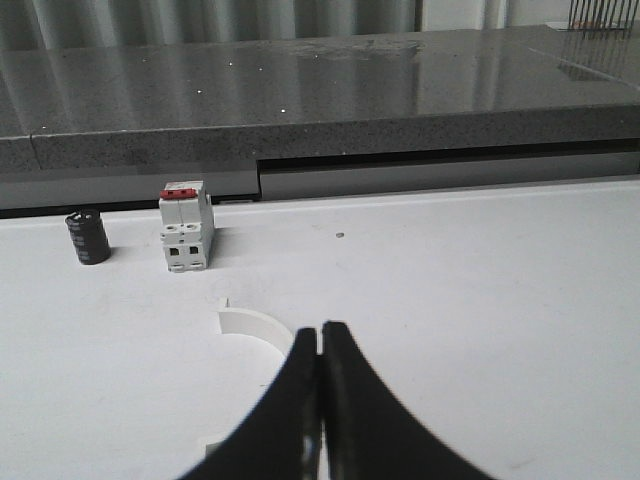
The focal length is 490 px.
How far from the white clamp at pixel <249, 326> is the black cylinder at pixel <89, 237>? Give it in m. 0.197
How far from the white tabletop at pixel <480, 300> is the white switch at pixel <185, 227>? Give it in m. 0.264
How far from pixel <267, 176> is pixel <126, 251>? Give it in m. 0.174
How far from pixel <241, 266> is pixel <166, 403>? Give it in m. 0.162
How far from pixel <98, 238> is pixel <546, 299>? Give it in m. 0.406
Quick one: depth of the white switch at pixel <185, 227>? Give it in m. 0.447
